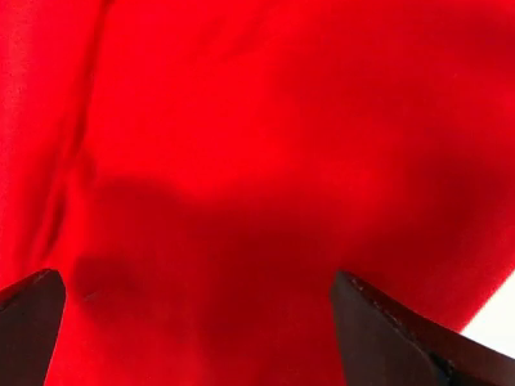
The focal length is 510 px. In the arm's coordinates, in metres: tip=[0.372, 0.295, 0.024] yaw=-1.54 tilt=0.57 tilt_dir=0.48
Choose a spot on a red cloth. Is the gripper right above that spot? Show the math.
Red cloth: pixel (379, 97)
Going straight down, the gripper lands at: (199, 279)
Gap right in the picture: about 0.046 m
Gap up in the picture: about 0.055 m
Picture right, in the arm's axes = (cos(yaw), sin(yaw)) = (cos(-1.54), sin(-1.54)) = (0.031, -1.000)
Picture up, in the arm's axes = (-sin(yaw), cos(yaw)) = (1.000, 0.031)
Move = gap right * picture right + gap up * picture up = 0.046 * (0.031, -1.000) + 0.055 * (1.000, 0.031) = (0.056, -0.044) m
New position = tip + move = (0.372, 0.295) + (0.056, -0.044) = (0.428, 0.251) m
Length of the move = sqrt(0.056^2 + (-0.044)^2) = 0.071 m
Lined up (within 0.02 m)? 0.071 >= 0.02, so no
